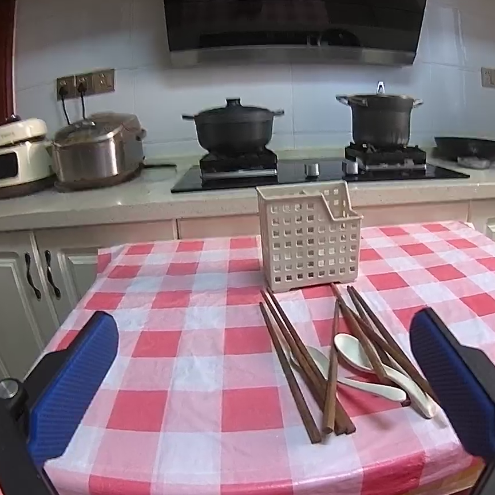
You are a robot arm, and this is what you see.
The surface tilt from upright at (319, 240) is 0 deg.
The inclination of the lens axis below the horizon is 21 deg.
